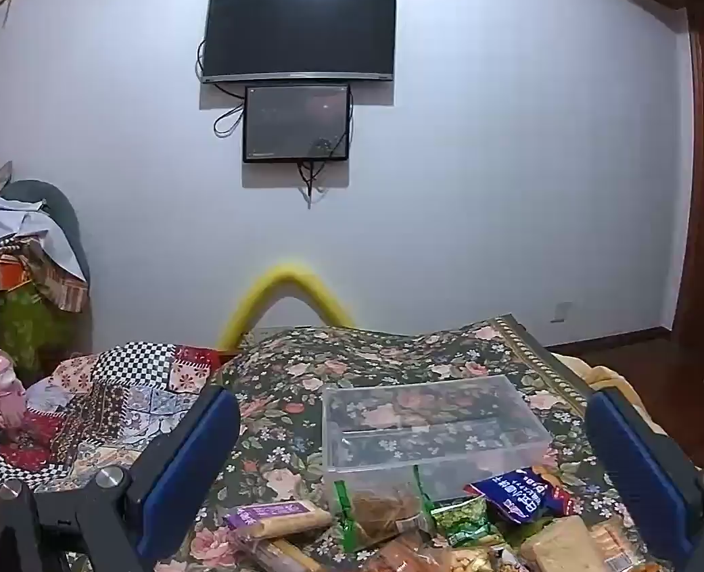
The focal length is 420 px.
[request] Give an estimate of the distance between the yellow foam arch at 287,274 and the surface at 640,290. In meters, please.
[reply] 1.863 m.
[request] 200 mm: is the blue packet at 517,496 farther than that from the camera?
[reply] Yes.
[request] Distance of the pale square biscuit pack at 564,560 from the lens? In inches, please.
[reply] 10.2 in.
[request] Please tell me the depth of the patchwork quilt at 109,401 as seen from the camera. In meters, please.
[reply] 0.893 m.
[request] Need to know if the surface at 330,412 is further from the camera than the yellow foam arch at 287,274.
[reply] No.
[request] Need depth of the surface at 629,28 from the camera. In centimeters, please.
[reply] 148.4 cm.
